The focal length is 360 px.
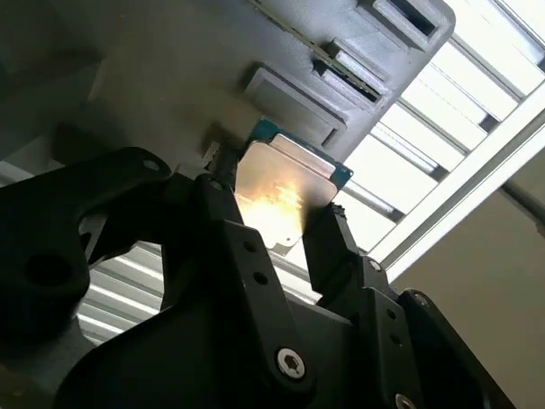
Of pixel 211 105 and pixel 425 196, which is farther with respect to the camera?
pixel 425 196

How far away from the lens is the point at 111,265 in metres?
0.27

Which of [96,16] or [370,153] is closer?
[96,16]

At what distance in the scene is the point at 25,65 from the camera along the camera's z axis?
0.605 feet

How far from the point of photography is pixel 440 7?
16.3 centimetres

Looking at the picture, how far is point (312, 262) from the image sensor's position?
144mm

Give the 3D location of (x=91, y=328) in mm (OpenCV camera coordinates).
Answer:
(-157, 108, 304)

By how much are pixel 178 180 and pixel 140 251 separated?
16.9cm

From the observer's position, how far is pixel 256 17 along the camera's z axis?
0.18 metres

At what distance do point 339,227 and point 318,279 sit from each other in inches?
0.84

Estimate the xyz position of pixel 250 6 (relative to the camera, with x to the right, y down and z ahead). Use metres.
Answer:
(-0.011, -0.097, 0.174)

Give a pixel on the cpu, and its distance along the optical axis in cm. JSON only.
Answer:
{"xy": [285, 182], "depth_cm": 14.2}

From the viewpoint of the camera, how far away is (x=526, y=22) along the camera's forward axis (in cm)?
18.8

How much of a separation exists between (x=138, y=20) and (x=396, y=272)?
24.0 centimetres

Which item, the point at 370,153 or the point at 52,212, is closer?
the point at 52,212

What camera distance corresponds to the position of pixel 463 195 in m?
0.24

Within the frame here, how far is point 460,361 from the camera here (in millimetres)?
92

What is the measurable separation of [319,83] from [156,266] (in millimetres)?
177
